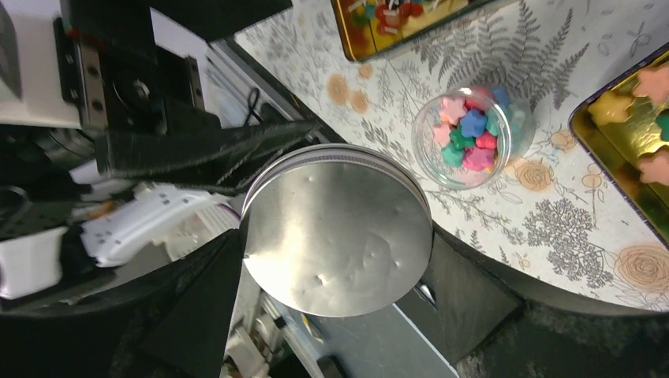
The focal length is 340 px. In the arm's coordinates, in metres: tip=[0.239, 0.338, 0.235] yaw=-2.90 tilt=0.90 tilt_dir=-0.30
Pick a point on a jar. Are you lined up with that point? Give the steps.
Jar: pixel (507, 113)
Spot straight below the gripper: (335, 234)
Gap right in the image: about -0.014 m, ignoring height (the point only appears right of the landing spot because of the viewpoint)
Gap up in the image: about 0.020 m
Image right, in the arm's axes = (cos(yaw), sin(yaw)) = (cos(-2.90), sin(-2.90)) = (-0.971, -0.239)
Image up, in the arm's axes = (-sin(yaw), cos(yaw)) = (0.239, -0.971)
Move = gap right * image right + gap up * image up = -0.014 * (-0.971, -0.239) + 0.020 * (0.239, -0.971) = (0.018, -0.016) m
New position = tip + move = (0.239, 0.338) + (0.018, -0.016) = (0.257, 0.322) m
Distance to move = sqrt(0.018^2 + (-0.016)^2) = 0.024 m
Lined up (within 0.02 m)? 0.024 >= 0.02, so no
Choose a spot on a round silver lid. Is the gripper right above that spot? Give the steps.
Round silver lid: pixel (338, 220)
Spot straight below the gripper: (335, 234)
Gap right in the image: about 0.010 m
Gap up in the image: about 0.015 m
Image right, in the arm's axes = (cos(yaw), sin(yaw)) = (cos(-2.90), sin(-2.90)) = (-0.971, -0.239)
Image up, in the arm's axes = (-sin(yaw), cos(yaw)) = (0.239, -0.971)
Move = gap right * image right + gap up * image up = 0.010 * (-0.971, -0.239) + 0.015 * (0.239, -0.971) = (-0.006, -0.017) m
New position = tip + move = (0.239, 0.338) + (-0.006, -0.017) = (0.233, 0.321) m
Distance to move = sqrt((-0.006)^2 + (-0.017)^2) = 0.018 m
Lined up (within 0.02 m)? 0.018 < 0.02, so yes
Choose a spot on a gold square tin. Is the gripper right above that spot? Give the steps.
Gold square tin: pixel (616, 143)
Spot straight below the gripper: (335, 234)
Gap right in the image: about 0.056 m
Gap up in the image: about 0.006 m
Image right, in the arm's axes = (cos(yaw), sin(yaw)) = (cos(-2.90), sin(-2.90)) = (-0.971, -0.239)
Image up, in the arm's axes = (-sin(yaw), cos(yaw)) = (0.239, -0.971)
Move = gap right * image right + gap up * image up = 0.056 * (-0.971, -0.239) + 0.006 * (0.239, -0.971) = (-0.053, -0.019) m
New position = tip + move = (0.239, 0.338) + (-0.053, -0.019) = (0.186, 0.319) m
Distance to move = sqrt((-0.053)^2 + (-0.019)^2) = 0.056 m
Lined up (within 0.02 m)? 0.056 >= 0.02, so no
